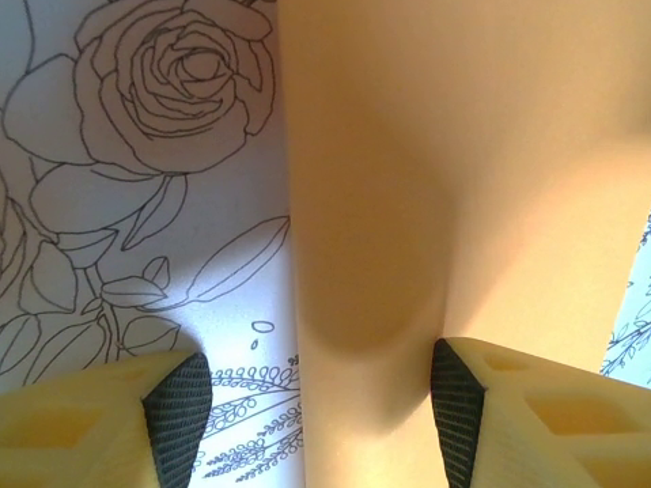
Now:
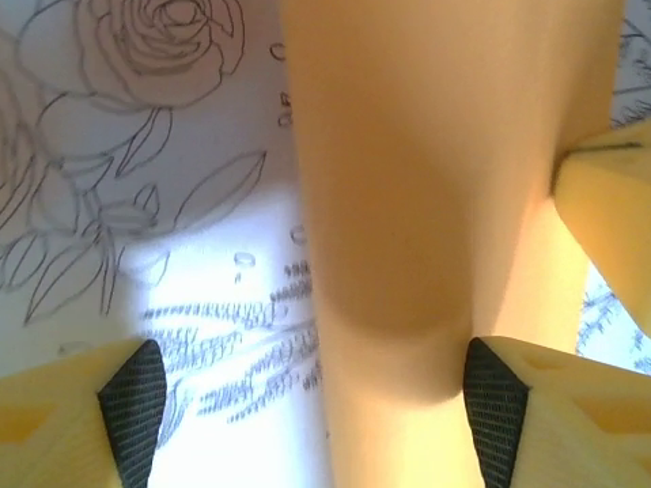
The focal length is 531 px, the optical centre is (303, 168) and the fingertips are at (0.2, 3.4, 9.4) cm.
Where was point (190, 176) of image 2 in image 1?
[207, 244]
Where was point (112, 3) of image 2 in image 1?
[118, 58]
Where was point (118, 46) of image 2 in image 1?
[126, 108]
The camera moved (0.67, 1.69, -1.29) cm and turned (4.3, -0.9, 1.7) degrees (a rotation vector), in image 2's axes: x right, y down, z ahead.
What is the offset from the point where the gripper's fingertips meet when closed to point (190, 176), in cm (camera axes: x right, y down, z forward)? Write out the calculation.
Same point in image 1: (207, 244)
Lens distortion: small
Without the rotation = (207, 244) rotated by (-4.3, 0.9, -1.7) degrees = (217, 288)
Disparity in y = 288 - 176 = 112 px
Pixels from centre = 288 - 168 = 120 px
Depth = (focal length · move down - pixels from centre · move ahead) / disparity = (531 · 1.69 - 120 · (-1.29)) / 112 = (897.39 - (-154.8)) / 112 = 1052.19 / 112 = 9.4 cm
Right of the camera = (x - centre x) · depth / focal length = (190 - 303) · 9.4 / 531 = -2.0 cm
Down from the camera = (y - centre y) · depth / focal length = (176 - 168) · 9.4 / 531 = 0.1 cm
Offset = (right, down, depth) - fingertips = (-2.0, 0.1, 9.4) - (0.2, 3.4, 9.4) = (-2.2, -3.3, 0.0) cm
Between the fingers? no
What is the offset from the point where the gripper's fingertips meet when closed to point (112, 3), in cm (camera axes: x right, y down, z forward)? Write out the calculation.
Same point in image 1: (118, 58)
Lens distortion: small
Without the rotation = (118, 58) rotated by (-4.3, 0.9, -1.7) degrees = (127, 105)
Disparity in y = 105 - 3 = 102 px
Pixels from centre = 105 - 168 = -63 px
Depth = (focal length · move down - pixels from centre · move ahead) / disparity = (531 · 1.69 - (-63) · (-1.29)) / 102 = (897.39 - 81.27) / 102 = 816.12 / 102 = 8.0 cm
Right of the camera = (x - centre x) · depth / focal length = (112 - 303) · 8.0 / 531 = -2.9 cm
Down from the camera = (y - centre y) · depth / focal length = (3 - 168) · 8.0 / 531 = -2.5 cm
Offset = (right, down, depth) - fingertips = (-2.9, -2.5, 8.0) - (0.2, 3.4, 9.4) = (-3.1, -5.9, -1.4) cm
Between the fingers? no
